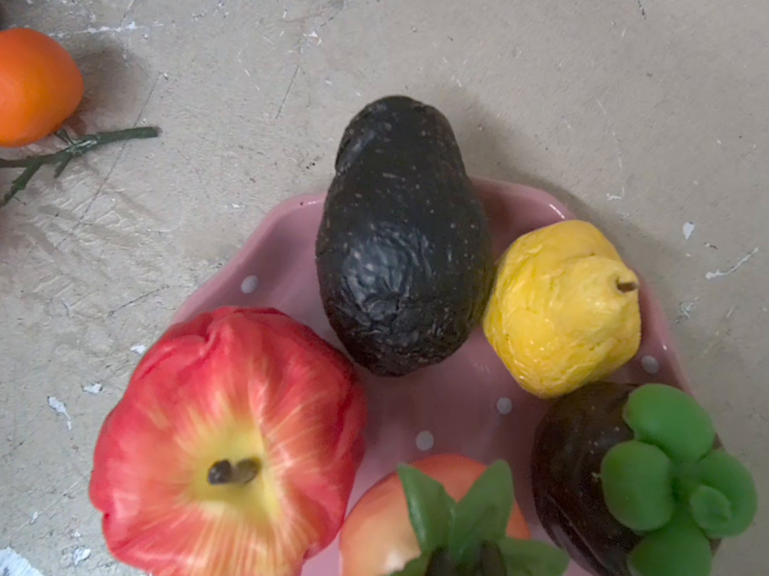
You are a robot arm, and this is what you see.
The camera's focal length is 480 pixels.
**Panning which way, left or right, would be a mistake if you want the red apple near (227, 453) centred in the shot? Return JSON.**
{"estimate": "right"}

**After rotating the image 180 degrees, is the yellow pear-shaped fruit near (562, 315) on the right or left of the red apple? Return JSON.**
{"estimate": "left"}

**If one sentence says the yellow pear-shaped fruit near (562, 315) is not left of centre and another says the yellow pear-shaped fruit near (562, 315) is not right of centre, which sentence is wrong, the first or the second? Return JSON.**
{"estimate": "the second"}

